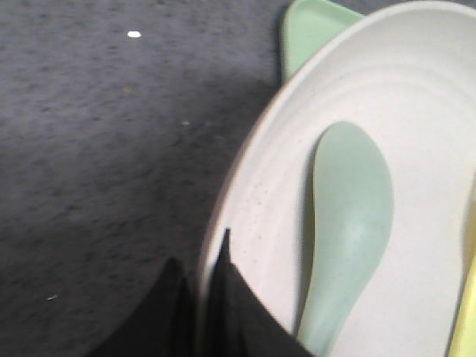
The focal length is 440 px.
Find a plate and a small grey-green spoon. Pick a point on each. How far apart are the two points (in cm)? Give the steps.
Plate: at (403, 75), depth ≈ 18.5 cm
Small grey-green spoon: at (353, 208), depth ≈ 17.9 cm
Gap across the image ≈ 6.0 cm
Depth gap = 18.5 − 17.9 = 0.6 cm
Total distance = √(gap across the image² + depth gap²) = √(6.0² + 0.6²) = 6.0 cm
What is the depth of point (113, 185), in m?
0.23
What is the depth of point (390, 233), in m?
0.19
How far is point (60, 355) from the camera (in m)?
0.20
